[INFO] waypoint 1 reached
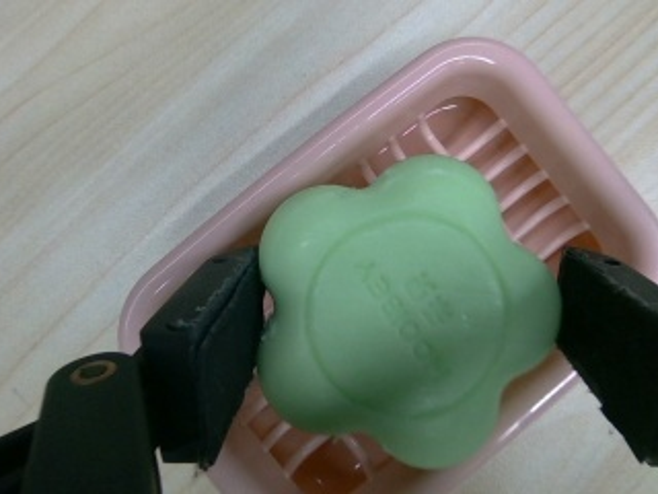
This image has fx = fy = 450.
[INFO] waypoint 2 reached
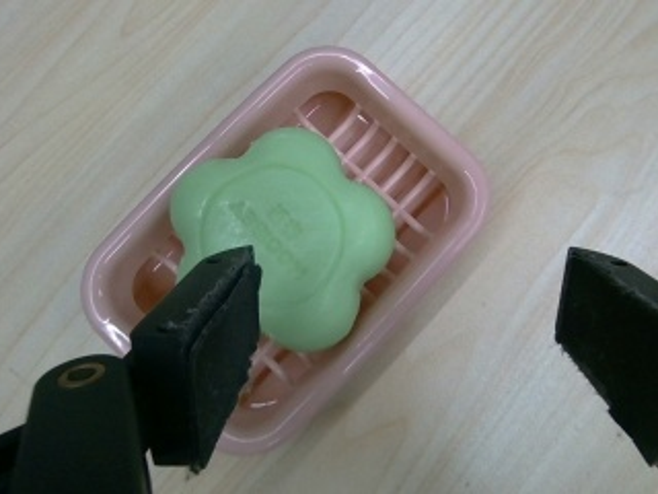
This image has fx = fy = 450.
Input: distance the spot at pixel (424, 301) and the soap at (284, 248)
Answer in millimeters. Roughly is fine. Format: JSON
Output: {"result_mm": 70}
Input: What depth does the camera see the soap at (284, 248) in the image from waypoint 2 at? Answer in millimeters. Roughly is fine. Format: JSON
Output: {"result_mm": 121}
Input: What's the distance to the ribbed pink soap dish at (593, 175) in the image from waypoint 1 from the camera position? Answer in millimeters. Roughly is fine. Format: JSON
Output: {"result_mm": 104}
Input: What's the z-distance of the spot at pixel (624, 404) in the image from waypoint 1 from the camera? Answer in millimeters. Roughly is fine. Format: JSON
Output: {"result_mm": 71}
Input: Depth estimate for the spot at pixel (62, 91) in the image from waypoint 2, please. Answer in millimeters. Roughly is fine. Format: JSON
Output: {"result_mm": 188}
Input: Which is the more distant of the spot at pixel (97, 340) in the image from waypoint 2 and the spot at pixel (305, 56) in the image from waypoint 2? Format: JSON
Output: {"result": "spot at pixel (97, 340) in the image from waypoint 2"}
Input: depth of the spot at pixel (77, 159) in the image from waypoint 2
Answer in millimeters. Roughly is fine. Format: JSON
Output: {"result_mm": 185}
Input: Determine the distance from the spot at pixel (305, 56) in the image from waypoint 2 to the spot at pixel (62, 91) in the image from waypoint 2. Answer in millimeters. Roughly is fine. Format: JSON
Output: {"result_mm": 106}
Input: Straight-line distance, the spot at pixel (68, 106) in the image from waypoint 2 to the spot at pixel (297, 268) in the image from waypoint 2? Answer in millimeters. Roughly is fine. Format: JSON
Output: {"result_mm": 132}
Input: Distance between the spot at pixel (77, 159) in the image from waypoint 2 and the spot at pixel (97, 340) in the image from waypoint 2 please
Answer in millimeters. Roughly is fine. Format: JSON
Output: {"result_mm": 71}
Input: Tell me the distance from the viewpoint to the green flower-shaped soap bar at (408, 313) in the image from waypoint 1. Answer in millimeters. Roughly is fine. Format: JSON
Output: {"result_mm": 72}
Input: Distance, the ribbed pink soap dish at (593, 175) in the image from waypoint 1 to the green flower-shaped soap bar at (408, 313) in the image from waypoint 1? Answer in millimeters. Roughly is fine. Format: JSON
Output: {"result_mm": 67}
